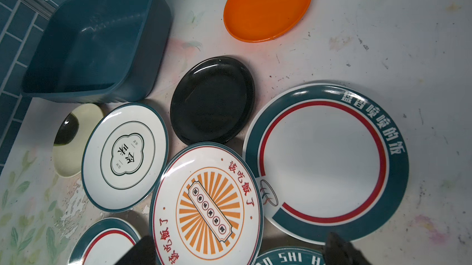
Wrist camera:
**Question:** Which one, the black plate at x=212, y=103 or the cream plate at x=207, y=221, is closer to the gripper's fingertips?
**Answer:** cream plate

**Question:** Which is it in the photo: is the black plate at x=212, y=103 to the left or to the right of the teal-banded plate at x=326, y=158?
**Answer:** left

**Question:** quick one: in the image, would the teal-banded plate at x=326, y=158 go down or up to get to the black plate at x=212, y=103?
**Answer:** up

